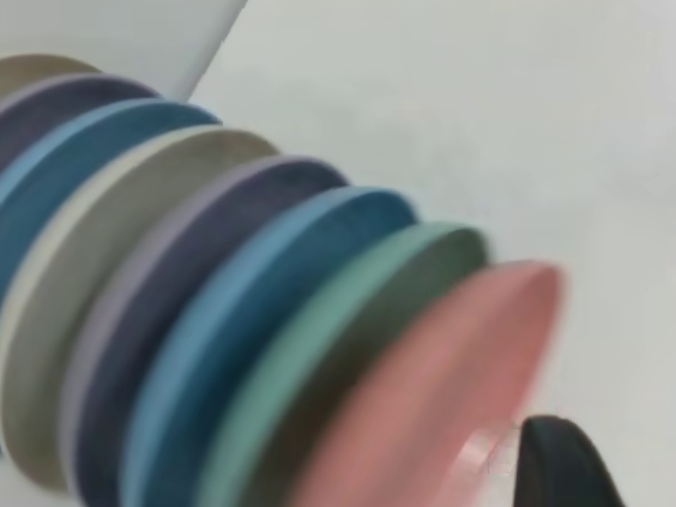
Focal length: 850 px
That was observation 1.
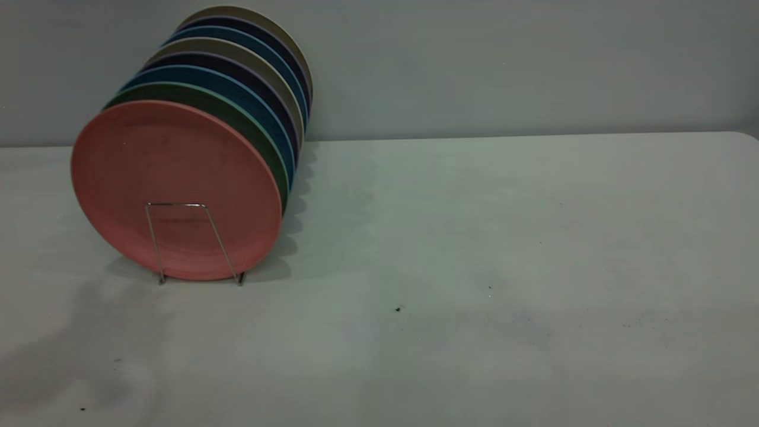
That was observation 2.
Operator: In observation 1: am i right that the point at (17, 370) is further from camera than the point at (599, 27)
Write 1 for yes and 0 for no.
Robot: 0
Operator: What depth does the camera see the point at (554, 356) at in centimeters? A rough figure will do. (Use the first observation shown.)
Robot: 48 centimeters
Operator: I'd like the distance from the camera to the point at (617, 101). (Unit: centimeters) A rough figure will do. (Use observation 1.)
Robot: 52 centimeters
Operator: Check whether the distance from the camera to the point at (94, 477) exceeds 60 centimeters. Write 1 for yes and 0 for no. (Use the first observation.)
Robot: 0
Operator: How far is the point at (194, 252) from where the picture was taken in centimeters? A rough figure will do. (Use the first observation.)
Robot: 32 centimeters
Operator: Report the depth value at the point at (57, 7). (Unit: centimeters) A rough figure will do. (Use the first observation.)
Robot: 46 centimeters
